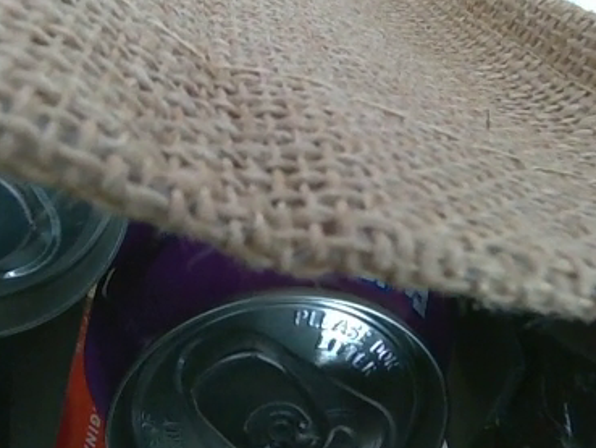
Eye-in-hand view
Prompt: Distance of the purple beverage can near [277, 437] from the lens (inches)? Format: JSON
Response: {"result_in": 3.8}

Prompt: What's the straight distance from the purple beverage can near [277, 437] over to pixel [141, 374] (inches)? Format: JSON
Response: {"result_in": 0.9}

Prompt: Estimate the distance that separates pixel [23, 342] and pixel [47, 236]. Give it in inches. Format: JSON
Response: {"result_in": 1.4}

Prompt: How far away from the viewer does pixel [141, 374] sit (inches)? Format: JSON
Response: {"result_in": 3.6}

